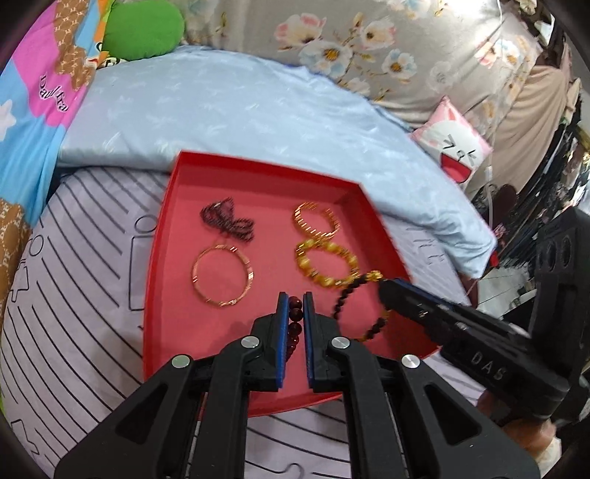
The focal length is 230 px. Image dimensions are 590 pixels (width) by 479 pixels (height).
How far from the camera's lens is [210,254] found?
0.672 feet

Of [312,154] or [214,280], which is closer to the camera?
[214,280]

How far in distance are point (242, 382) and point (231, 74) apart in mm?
687

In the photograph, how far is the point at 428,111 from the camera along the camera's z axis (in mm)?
892

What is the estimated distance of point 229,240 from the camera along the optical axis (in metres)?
0.22

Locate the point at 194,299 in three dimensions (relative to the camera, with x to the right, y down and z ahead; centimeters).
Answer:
(-8.4, 5.0, 17.3)

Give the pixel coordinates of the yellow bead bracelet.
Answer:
[326, 267]

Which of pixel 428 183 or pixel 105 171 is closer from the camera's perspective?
pixel 105 171

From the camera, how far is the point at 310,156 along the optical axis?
335 mm

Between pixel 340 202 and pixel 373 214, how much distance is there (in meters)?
0.07

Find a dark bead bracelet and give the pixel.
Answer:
(350, 295)

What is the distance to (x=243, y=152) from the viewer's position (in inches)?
10.76

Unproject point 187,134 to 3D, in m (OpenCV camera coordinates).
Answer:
(-0.140, -0.138, 0.249)

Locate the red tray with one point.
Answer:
(162, 258)

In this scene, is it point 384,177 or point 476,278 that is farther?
point 476,278

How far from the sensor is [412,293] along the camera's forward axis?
0.13m

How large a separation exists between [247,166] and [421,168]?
599 millimetres

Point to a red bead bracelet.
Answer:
(295, 324)

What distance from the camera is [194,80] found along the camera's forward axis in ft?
1.27

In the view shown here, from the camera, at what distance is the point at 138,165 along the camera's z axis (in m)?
0.21

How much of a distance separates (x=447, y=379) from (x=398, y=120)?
1095 mm
